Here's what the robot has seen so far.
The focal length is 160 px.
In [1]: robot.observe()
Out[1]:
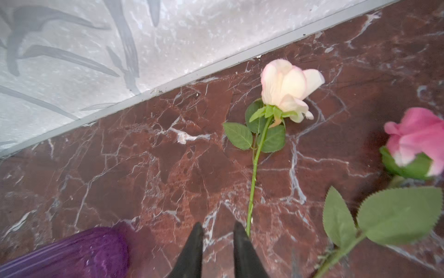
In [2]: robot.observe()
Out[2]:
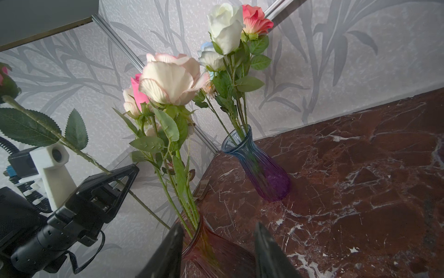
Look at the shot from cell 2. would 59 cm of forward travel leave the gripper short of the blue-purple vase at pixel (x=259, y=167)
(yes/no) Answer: No.
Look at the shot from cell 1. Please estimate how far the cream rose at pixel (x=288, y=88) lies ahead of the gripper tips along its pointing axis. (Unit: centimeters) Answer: 13.6 cm.
